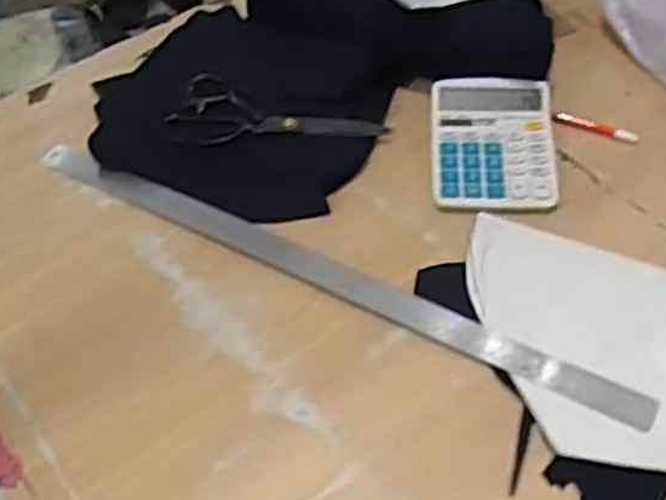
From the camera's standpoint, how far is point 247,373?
2.234ft

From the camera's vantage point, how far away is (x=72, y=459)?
0.641 m

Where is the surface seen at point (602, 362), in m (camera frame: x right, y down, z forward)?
(0.218, 0.091, 0.664)

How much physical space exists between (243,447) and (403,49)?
16.96 inches

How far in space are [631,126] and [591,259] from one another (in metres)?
0.193

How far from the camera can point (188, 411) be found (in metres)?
0.665

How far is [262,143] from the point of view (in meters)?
0.822

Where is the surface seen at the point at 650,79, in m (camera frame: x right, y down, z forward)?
(0.341, -0.183, 0.872)

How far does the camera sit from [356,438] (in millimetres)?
636

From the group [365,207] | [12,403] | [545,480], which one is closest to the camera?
[545,480]

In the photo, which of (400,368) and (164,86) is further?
(164,86)

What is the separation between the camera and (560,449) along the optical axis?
2.045 feet

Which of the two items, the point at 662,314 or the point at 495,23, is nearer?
the point at 662,314

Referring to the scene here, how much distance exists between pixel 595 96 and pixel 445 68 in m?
0.165

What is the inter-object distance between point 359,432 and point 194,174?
1.045ft

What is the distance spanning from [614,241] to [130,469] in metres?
0.465

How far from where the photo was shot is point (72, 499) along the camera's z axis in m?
0.622

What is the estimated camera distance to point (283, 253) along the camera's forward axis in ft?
2.466

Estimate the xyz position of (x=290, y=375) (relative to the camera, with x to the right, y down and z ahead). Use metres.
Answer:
(-0.036, 0.104, 0.676)

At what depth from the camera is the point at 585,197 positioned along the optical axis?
0.780 m

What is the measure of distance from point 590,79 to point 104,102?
0.527 m

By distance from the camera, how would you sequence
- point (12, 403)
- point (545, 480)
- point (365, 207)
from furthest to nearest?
point (365, 207)
point (12, 403)
point (545, 480)
